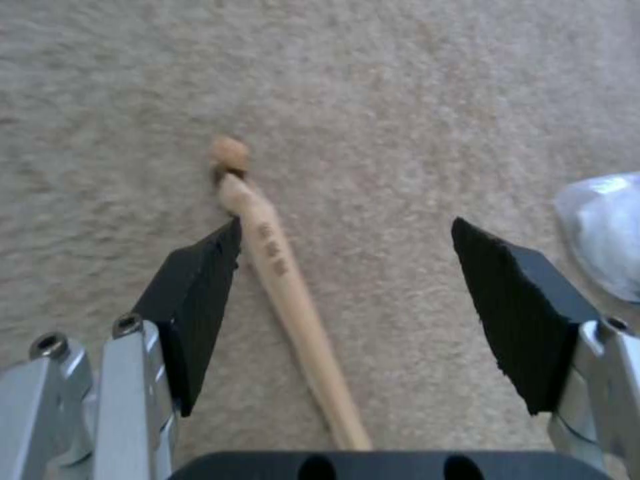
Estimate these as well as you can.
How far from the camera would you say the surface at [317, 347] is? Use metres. roughly 0.152 metres
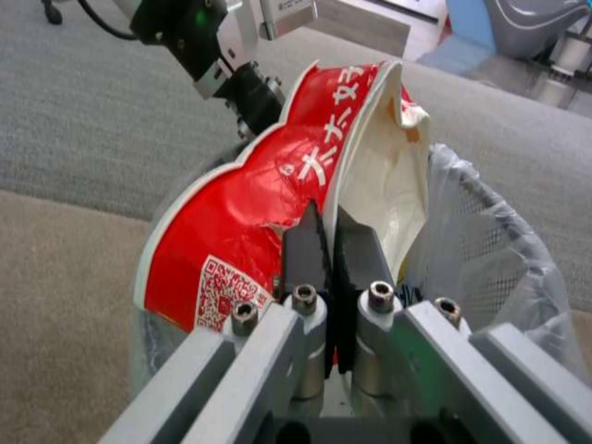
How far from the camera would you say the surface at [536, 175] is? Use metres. roughly 1.360 metres
